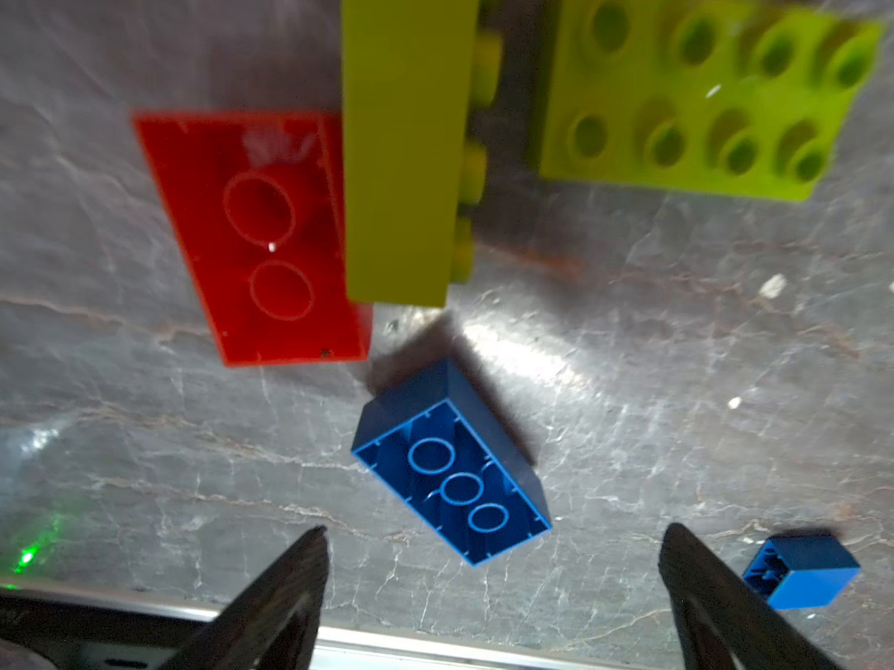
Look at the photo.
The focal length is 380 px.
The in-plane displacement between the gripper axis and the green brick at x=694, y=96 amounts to 4 cm right and 9 cm up.
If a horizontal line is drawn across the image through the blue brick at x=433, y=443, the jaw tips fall below it.
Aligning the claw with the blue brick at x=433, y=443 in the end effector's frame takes 2 cm left and 1 cm up.
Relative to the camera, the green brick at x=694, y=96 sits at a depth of 7 cm.
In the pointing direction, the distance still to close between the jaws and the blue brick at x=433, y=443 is 3 cm.
